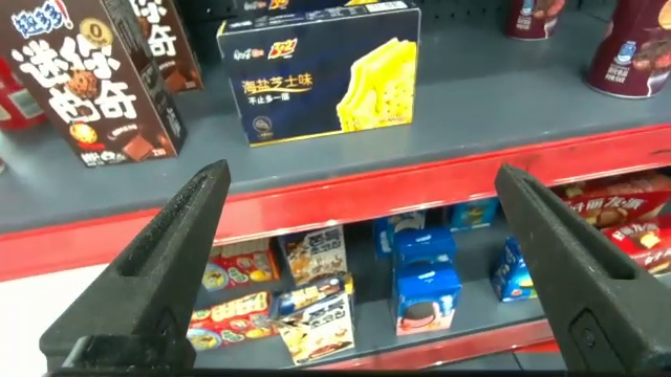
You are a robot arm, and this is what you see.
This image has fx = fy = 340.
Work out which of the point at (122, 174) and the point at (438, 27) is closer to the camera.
the point at (122, 174)
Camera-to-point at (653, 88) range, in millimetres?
348 mm
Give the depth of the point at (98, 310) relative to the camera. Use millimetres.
68 mm
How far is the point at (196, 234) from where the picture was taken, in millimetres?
96 mm
